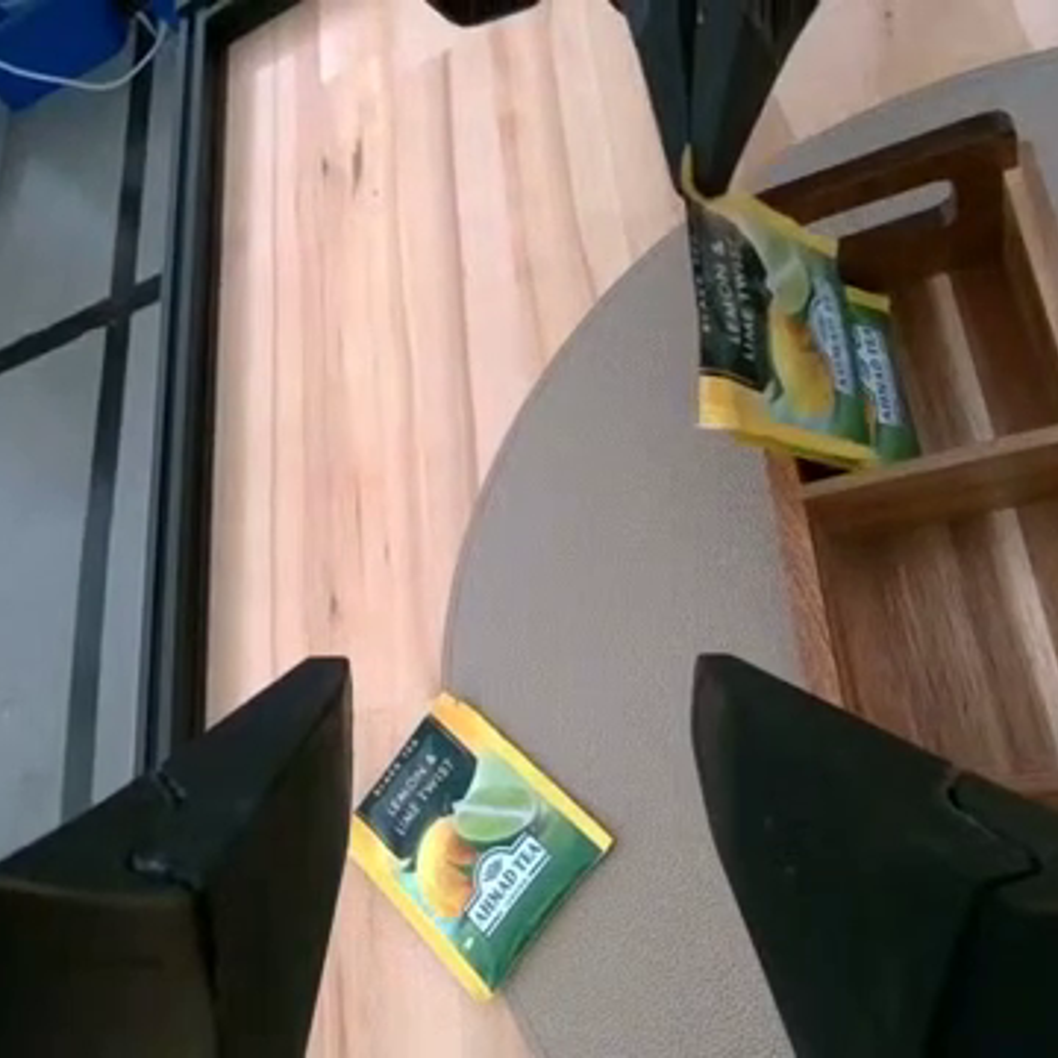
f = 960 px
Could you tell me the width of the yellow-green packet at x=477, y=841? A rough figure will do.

3in

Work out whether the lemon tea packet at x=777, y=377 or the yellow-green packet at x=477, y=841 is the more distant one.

the yellow-green packet

